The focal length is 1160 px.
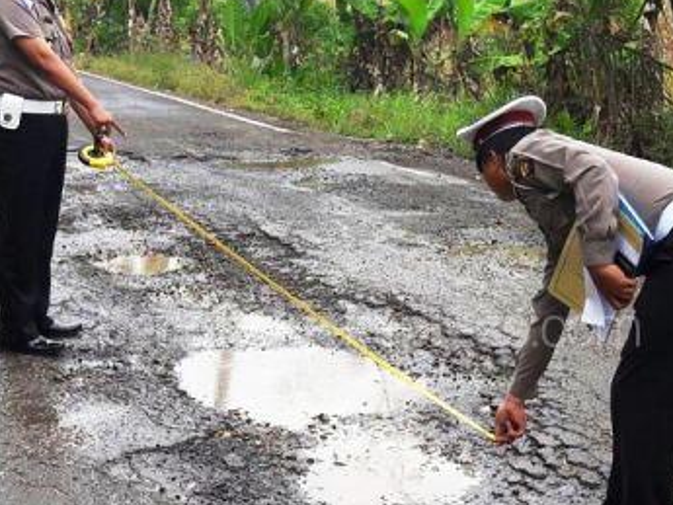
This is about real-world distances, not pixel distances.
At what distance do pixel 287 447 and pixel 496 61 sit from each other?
9558 mm

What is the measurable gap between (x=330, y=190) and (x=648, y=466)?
612 cm

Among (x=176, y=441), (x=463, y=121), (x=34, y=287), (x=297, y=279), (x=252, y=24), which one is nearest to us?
(x=176, y=441)

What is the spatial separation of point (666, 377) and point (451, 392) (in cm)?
175

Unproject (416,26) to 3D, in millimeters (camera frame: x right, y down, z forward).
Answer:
(991, -2804, 14278)

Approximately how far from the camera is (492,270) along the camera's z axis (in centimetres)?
684

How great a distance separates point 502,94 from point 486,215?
5.24 m

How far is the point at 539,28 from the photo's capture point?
12.5 metres

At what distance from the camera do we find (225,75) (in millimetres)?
17642

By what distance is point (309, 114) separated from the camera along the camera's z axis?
14.1 meters

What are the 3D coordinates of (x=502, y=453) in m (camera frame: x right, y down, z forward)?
(0.61, 0.74, 4.26)

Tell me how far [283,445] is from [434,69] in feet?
37.9

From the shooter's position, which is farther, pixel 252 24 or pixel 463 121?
pixel 252 24

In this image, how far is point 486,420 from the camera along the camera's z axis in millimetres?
4562

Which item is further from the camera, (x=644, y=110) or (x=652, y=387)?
(x=644, y=110)

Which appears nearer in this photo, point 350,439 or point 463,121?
point 350,439

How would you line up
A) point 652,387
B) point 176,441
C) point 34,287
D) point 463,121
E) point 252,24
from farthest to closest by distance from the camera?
point 252,24 > point 463,121 > point 34,287 > point 176,441 > point 652,387

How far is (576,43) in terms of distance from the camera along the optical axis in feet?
34.3

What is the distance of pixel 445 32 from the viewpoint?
15.2 metres

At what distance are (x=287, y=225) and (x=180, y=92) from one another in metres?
9.12

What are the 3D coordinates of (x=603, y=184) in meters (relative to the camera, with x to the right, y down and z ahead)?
(0.71, -0.18, 3.07)

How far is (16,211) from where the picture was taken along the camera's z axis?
5242 millimetres

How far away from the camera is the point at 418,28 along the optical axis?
14.3 m
